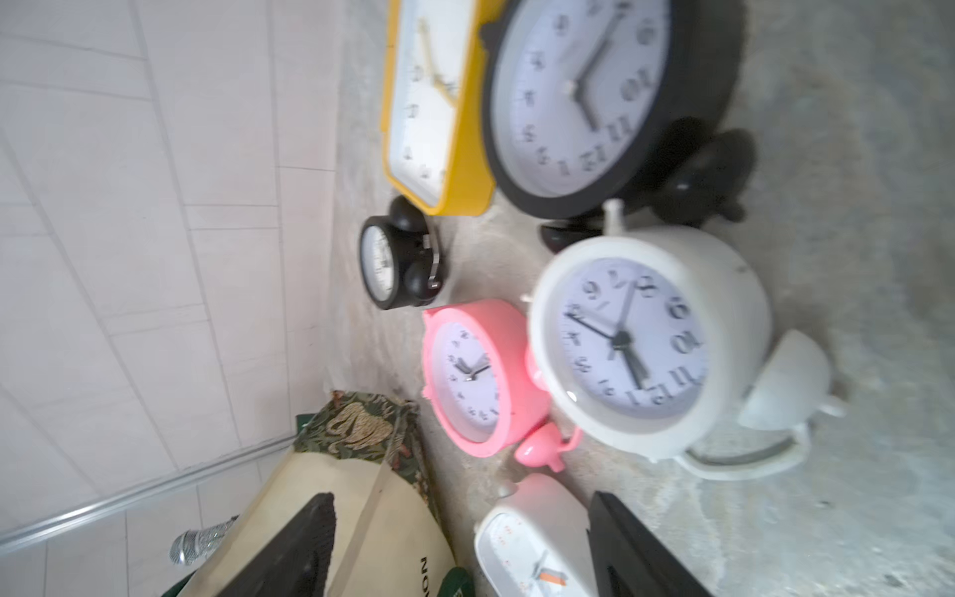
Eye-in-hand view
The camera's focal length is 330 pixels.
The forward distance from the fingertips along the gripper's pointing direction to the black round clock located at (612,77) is 9.5 cm.
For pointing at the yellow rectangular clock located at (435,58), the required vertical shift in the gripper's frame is up.
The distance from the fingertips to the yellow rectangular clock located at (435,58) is 25.5 cm.
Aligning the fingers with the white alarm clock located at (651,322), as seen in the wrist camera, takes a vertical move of 2.6 cm up.
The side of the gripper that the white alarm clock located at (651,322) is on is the right.
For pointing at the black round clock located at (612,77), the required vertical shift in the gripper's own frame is up.
